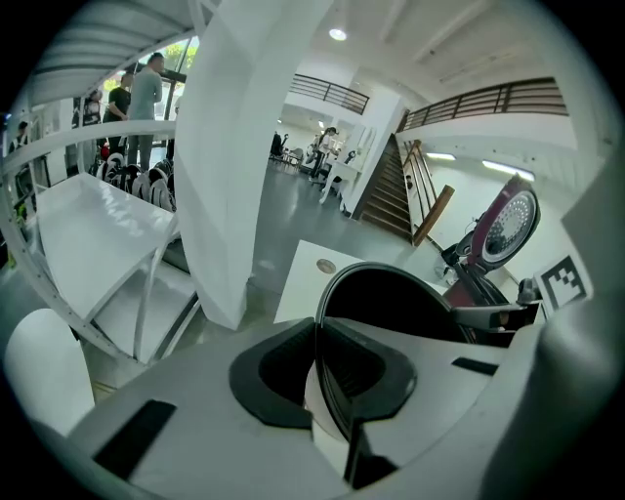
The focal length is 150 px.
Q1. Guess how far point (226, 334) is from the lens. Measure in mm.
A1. 730 mm

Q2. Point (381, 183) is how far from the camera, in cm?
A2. 294.1 cm

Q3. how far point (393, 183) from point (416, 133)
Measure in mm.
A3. 1988 mm

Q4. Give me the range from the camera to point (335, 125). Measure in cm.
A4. 414.5 cm

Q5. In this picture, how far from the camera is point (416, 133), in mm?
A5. 3036 mm

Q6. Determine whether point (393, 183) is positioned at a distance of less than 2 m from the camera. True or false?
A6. false

